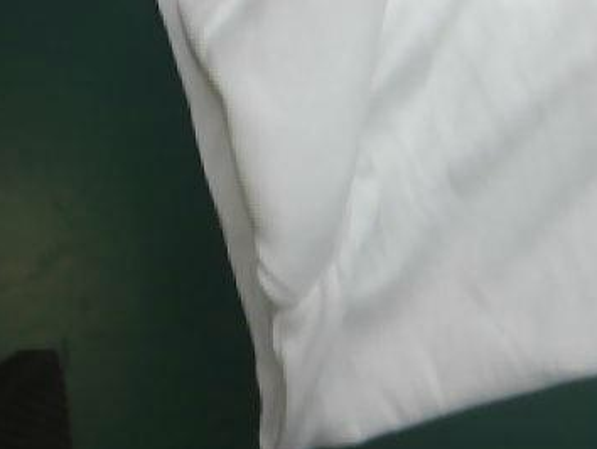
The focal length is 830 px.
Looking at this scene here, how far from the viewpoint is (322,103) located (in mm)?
213

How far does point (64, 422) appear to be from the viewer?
0.122 meters

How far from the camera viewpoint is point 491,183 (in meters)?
0.223

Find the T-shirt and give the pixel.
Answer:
(528, 129)

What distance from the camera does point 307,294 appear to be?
0.214 m

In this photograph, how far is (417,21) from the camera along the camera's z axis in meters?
0.217

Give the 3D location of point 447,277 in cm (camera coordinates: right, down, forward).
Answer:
(4.1, 1.5, 22.7)

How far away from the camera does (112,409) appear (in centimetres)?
25.0

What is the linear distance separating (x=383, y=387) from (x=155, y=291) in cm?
7.1

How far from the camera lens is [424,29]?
21.8 cm

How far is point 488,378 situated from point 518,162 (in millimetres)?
61

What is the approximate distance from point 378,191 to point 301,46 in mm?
44

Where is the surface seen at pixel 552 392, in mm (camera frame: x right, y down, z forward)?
(72, 47, 235)

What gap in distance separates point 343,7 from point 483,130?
0.050m

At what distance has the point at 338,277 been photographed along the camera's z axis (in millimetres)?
221
